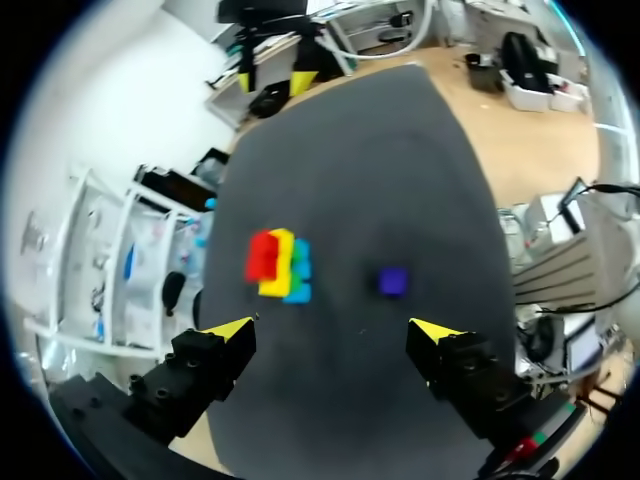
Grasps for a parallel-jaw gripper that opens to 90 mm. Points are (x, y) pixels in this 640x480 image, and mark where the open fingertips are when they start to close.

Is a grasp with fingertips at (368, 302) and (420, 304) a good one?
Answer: No

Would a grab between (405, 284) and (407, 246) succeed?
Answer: No

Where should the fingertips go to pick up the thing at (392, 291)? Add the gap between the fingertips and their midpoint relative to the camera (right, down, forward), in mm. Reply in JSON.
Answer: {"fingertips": [[377, 283], [413, 282]], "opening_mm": 52, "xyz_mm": [91, 54, 278]}

